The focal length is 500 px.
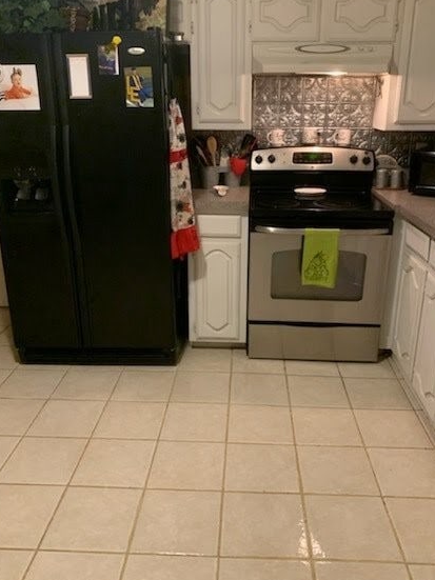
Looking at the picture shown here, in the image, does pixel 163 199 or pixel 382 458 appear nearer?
pixel 382 458

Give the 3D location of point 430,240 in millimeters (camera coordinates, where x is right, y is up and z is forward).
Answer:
(932, 217, 2160)

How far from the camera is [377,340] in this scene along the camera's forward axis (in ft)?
9.03

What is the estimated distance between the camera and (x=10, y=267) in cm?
263

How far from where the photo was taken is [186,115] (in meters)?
2.81

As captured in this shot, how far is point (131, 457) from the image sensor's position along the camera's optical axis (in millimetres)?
2084

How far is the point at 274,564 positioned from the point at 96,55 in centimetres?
215

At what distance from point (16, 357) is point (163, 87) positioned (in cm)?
172

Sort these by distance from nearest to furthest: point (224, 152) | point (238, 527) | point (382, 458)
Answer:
1. point (238, 527)
2. point (382, 458)
3. point (224, 152)

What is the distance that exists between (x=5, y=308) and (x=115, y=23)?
2115 millimetres

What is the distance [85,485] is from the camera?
1.93m

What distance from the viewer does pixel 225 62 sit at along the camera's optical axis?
8.95 feet

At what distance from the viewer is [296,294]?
2692 mm

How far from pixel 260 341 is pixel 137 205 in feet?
3.31

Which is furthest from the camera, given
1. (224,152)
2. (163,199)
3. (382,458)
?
(224,152)

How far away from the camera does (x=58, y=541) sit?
169cm

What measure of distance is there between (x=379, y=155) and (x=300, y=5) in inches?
39.1

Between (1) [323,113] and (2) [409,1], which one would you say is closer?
(2) [409,1]

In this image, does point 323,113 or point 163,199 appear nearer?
point 163,199

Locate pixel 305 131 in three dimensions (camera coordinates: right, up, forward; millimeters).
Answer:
(558, 1004, 3107)

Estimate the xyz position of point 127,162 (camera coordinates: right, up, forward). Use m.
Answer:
(-0.43, 0.61, 2.40)

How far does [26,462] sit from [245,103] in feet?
6.95

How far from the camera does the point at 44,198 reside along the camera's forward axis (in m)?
2.53
